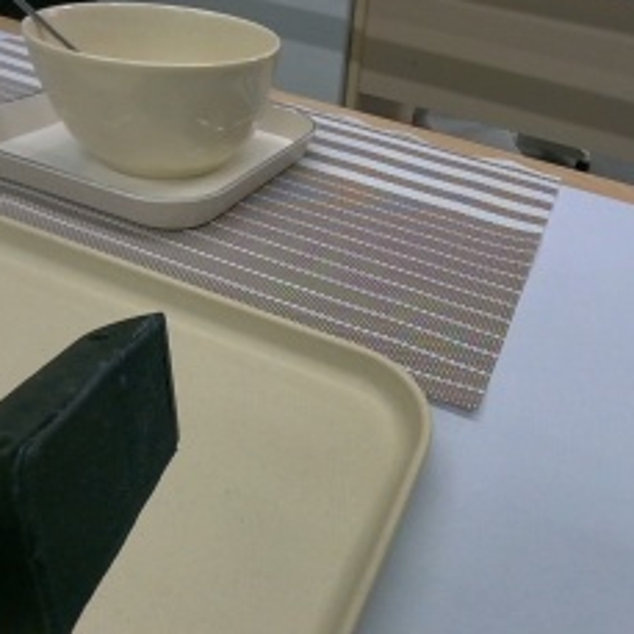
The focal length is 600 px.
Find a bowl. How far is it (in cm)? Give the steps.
Position in the image: (159, 89)
Opposite edges: (45, 89), (267, 89)
Apparent span = 267 − 45 = 222 px
True span ≈ 10.1 cm
Distance = focal length × true span ÷ apparent span = 600 × 10.1 ÷ 222 = 27.3 cm
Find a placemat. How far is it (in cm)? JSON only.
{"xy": [377, 247], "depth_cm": 29.2}
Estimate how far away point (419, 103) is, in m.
1.45
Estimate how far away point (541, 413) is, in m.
0.21
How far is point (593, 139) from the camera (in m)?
1.35
